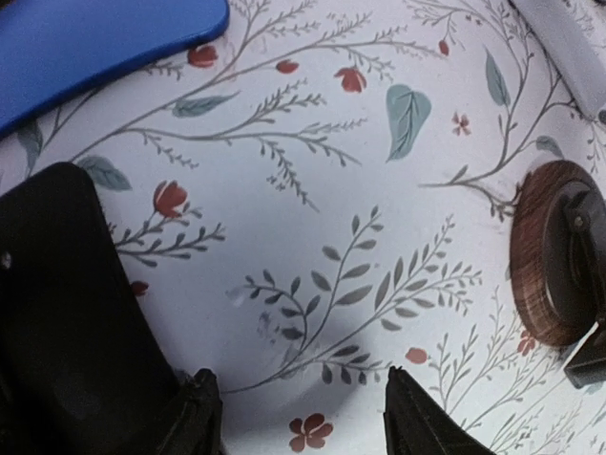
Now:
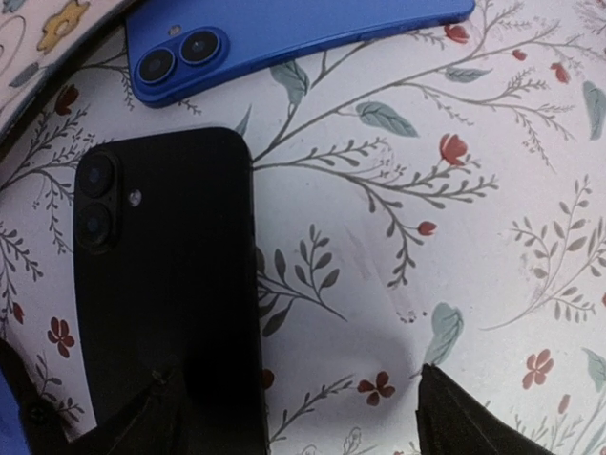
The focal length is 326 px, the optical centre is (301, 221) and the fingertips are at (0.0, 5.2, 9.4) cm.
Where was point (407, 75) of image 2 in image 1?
[129, 120]
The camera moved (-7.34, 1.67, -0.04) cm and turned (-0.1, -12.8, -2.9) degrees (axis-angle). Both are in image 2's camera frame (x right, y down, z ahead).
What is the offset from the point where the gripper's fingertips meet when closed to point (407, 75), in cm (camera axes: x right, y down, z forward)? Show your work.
Same point in image 1: (129, 120)
Lens distortion: too large to triangulate
Estimated depth ~ 10.9 cm
Right of the camera ~ 3.9 cm
Down from the camera ~ -5.4 cm
From the fingertips = (right, down, depth) - fingertips = (3.9, -5.4, 10.9) - (0.0, 5.2, 9.4) = (3.9, -10.6, 1.5) cm
Between the fingers? no
